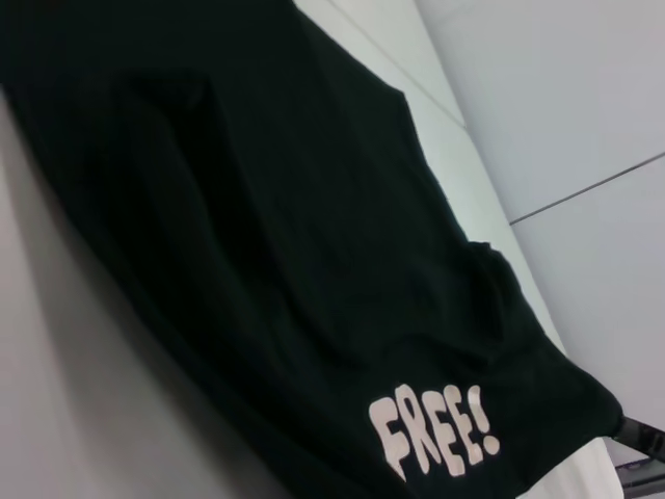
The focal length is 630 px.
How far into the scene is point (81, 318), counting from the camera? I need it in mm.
212
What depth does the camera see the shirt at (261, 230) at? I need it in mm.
309
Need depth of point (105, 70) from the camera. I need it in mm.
273
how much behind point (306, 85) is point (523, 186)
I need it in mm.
537
